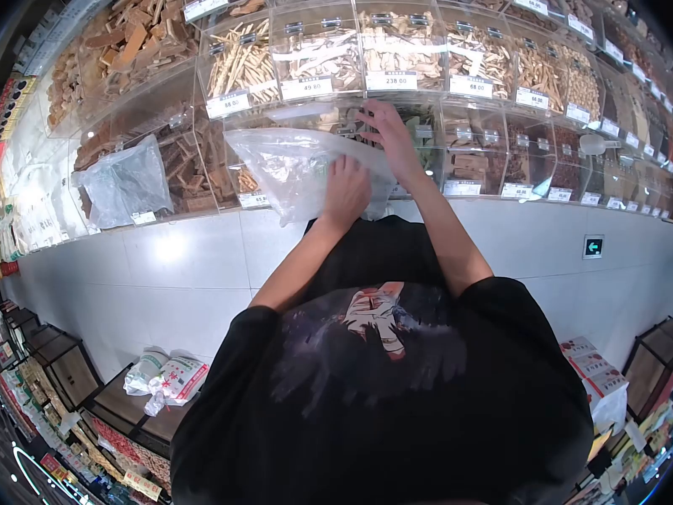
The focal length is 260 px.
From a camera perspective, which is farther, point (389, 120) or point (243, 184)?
point (243, 184)

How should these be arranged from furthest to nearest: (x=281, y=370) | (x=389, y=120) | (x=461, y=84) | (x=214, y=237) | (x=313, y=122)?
(x=214, y=237), (x=313, y=122), (x=461, y=84), (x=389, y=120), (x=281, y=370)

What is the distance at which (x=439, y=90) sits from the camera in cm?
43.4

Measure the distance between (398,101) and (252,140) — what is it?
335mm

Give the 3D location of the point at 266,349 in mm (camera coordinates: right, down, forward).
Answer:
(-85, 118, 293)

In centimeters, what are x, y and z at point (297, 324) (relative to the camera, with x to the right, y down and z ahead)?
(-4.9, 9.1, 32.0)

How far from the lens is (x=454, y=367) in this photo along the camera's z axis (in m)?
0.22

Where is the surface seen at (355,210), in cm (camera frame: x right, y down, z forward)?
(3.6, -8.0, 48.9)

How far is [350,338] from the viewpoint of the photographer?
256 mm

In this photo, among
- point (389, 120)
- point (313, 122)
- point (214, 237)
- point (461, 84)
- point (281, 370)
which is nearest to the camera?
point (281, 370)

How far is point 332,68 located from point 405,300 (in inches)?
19.07

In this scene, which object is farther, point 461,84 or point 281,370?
point 461,84

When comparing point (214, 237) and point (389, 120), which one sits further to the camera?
point (214, 237)

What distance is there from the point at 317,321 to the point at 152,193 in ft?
2.01

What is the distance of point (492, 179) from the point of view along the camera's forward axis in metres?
0.62

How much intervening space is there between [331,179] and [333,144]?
69 mm

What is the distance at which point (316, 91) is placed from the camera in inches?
17.39

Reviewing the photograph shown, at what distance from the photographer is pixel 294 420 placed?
0.620 feet

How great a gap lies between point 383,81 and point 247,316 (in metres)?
0.49

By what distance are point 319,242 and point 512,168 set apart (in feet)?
2.05

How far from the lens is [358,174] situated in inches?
18.23

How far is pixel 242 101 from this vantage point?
1.459 ft

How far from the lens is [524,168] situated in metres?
0.62
